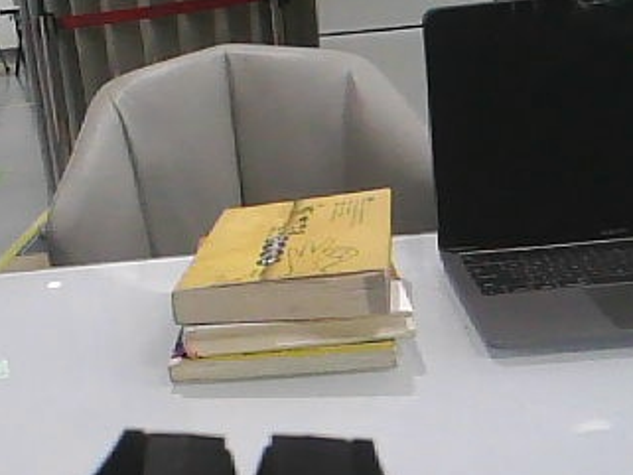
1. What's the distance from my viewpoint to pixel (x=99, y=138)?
114.2cm
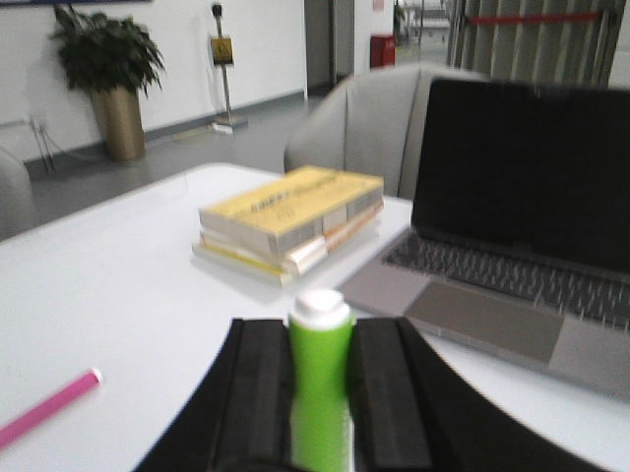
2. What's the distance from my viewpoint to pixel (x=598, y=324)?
46.9cm
